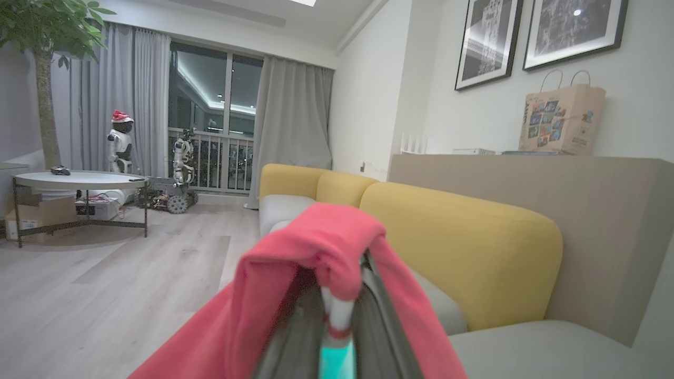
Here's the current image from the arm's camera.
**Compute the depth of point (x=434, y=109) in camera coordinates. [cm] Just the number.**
206.1

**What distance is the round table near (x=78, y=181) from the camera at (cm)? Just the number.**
167.4

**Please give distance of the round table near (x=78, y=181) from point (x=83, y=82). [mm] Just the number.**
1800

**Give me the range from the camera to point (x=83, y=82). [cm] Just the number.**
269.8

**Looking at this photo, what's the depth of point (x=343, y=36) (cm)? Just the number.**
328.6

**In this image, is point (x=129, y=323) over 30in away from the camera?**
Yes.

